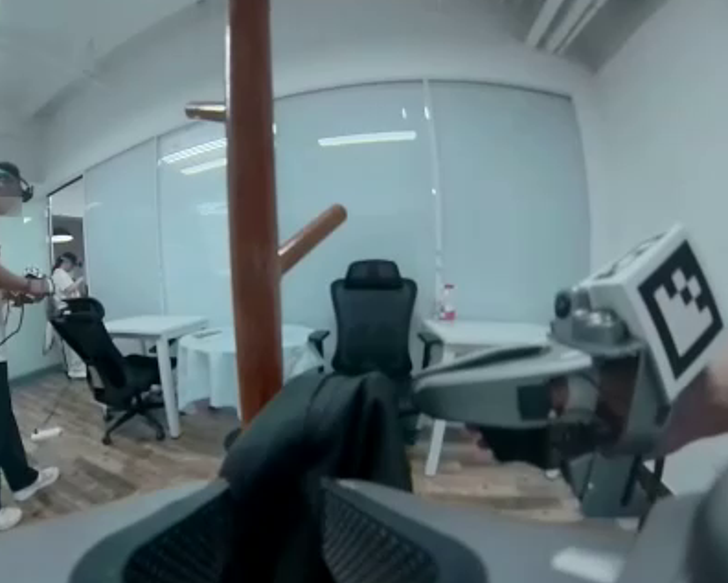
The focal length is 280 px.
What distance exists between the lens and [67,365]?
213.4cm

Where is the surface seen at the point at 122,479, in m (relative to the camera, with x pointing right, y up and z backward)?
(-1.267, -1.003, -0.893)

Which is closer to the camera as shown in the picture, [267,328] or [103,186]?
[267,328]

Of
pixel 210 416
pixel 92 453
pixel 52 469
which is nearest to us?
pixel 52 469

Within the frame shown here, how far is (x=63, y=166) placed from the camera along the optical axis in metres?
2.004

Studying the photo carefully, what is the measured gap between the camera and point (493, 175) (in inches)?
75.48

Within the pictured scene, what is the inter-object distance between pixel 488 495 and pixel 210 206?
2663 mm

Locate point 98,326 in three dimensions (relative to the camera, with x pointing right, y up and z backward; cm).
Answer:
(-140.9, -12.8, -104.6)

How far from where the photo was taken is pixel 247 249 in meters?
0.158

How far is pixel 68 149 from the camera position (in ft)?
6.516

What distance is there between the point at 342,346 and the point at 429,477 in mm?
917

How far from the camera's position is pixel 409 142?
1921 mm

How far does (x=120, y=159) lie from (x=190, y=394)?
2.573m

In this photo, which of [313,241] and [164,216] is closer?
[313,241]

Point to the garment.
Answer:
(311,514)

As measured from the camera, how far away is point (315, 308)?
1.985 m

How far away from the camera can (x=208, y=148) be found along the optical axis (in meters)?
1.962

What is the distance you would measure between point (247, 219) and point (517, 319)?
213.4 centimetres
